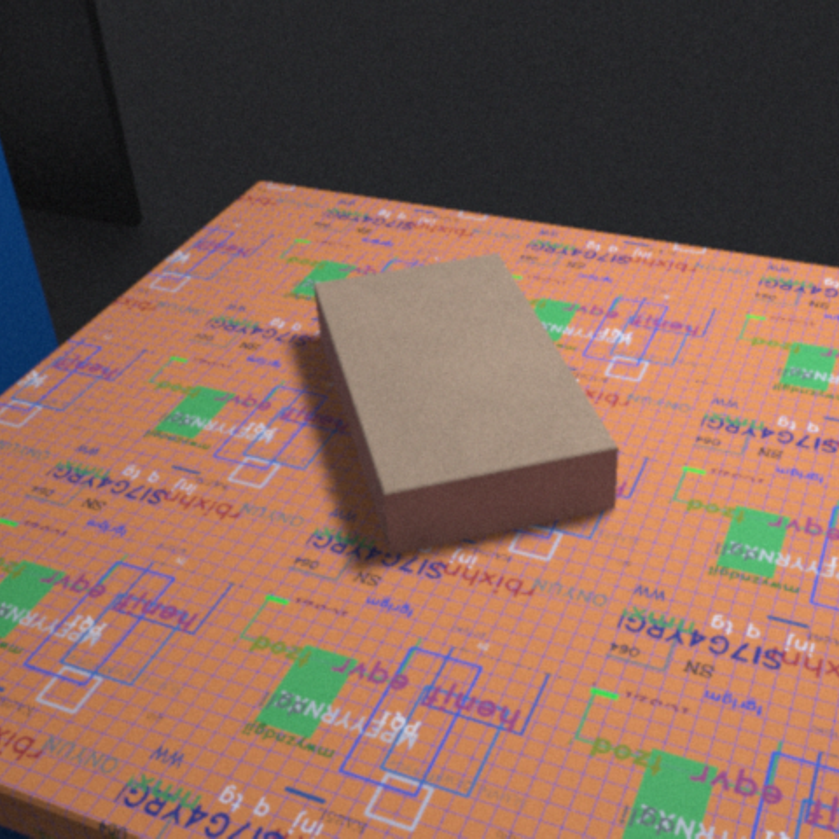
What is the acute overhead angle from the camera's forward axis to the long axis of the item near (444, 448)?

11 deg

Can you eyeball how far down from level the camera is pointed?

36 deg

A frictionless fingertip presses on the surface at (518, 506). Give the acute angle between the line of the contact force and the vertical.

90 deg

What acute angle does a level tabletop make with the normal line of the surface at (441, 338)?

90 deg

